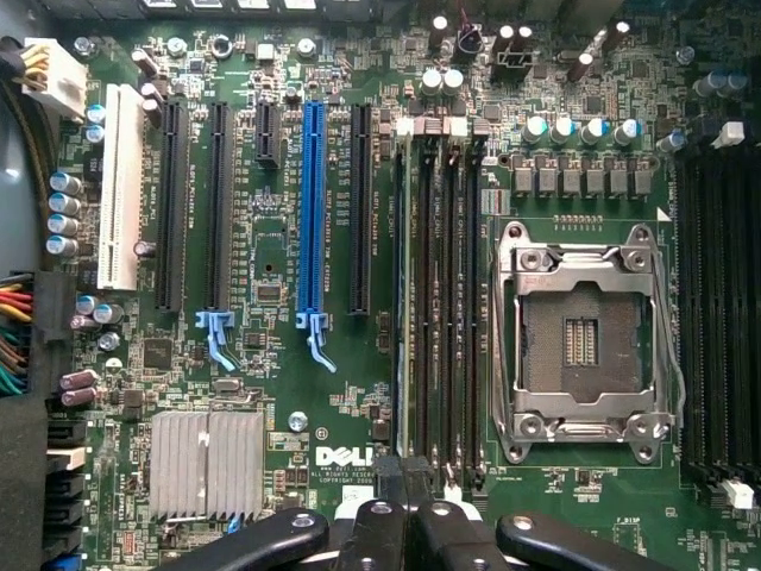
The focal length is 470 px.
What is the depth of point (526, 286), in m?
0.196
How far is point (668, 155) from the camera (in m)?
0.207
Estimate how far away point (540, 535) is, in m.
0.084
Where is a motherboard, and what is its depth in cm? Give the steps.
Position in the image: (352, 244)
Endpoints: (76, 286), (679, 286)
Size in the image = 679 - 76 = 603 px
Physical size ≈ 26.2 cm
Depth = focal length · physical size / size in the image = 470 · 26.2 / 603 = 20.4 cm
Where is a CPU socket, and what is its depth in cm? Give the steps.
Position in the image: (579, 377)
Endpoints: (583, 245), (583, 443)
Size in the image = 443 - 245 = 198 px
Physical size ≈ 8.4 cm
Depth = focal length · physical size / size in the image = 470 · 8.4 / 198 = 19.9 cm
